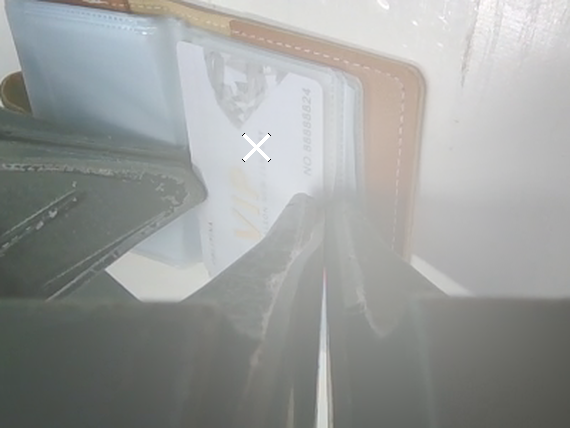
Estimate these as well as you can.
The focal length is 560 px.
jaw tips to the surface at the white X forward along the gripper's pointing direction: 17 millimeters.
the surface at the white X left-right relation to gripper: Left.
